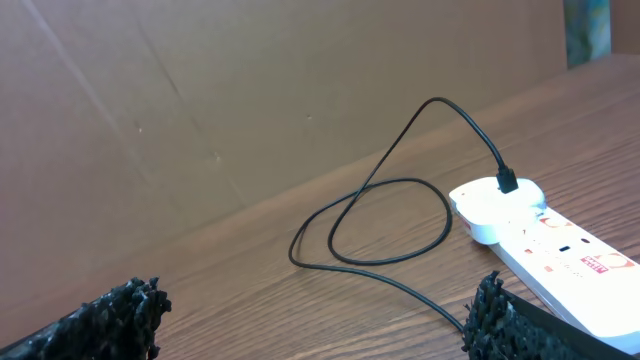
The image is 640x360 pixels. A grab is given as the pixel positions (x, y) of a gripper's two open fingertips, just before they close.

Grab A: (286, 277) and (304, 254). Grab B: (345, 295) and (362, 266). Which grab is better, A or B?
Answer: B

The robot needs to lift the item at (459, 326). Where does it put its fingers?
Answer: [[352, 302], [375, 266]]

